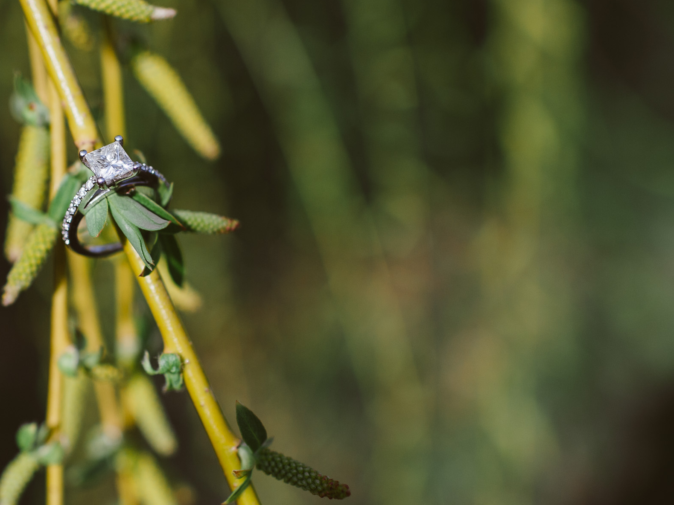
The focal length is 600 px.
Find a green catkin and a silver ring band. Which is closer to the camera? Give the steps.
Green catkin: pixel (27, 184), depth ≈ 14.3 cm
Silver ring band: pixel (78, 213), depth ≈ 11.3 cm
Comparison: 11.3 < 14.3
Closer: silver ring band
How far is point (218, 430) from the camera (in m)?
0.108
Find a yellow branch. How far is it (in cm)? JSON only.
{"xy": [191, 373], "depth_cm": 10.7}
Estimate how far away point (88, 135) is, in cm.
10.9
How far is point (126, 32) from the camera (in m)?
0.168
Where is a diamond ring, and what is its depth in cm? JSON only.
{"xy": [107, 182], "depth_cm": 10.4}
